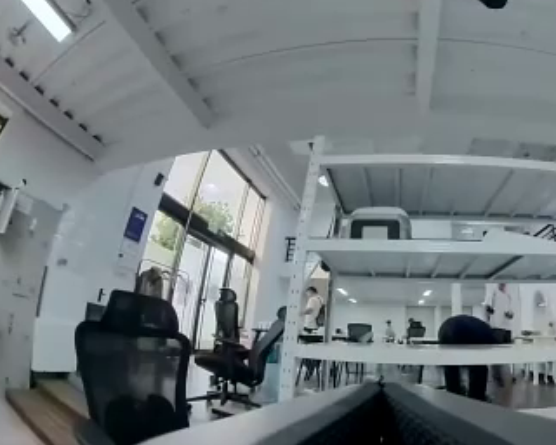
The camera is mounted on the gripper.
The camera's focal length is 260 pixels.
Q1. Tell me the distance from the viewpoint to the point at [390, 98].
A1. I'd estimate 185.0 cm.

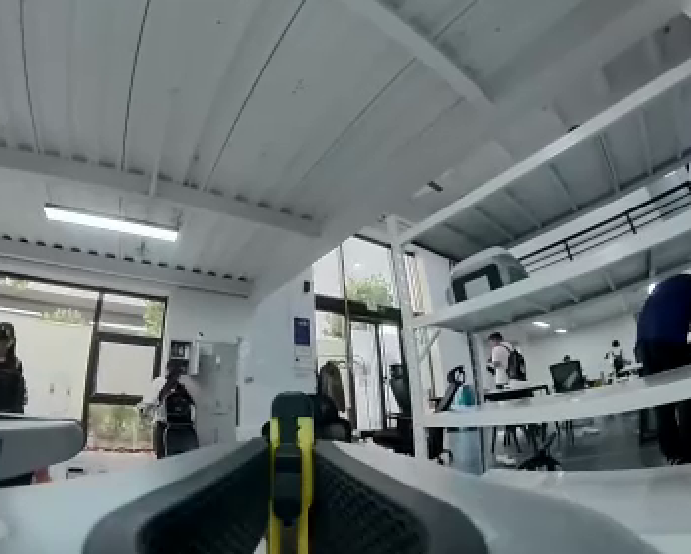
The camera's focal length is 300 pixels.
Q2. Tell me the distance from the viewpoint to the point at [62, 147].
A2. I'd estimate 154.0 cm.

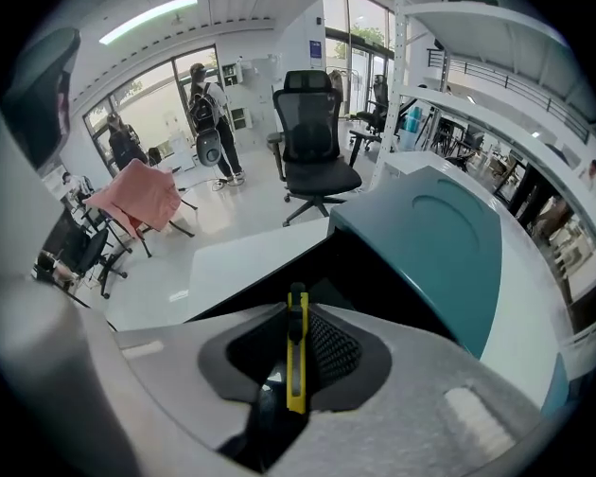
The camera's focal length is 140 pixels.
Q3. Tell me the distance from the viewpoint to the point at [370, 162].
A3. I'd estimate 149.7 cm.

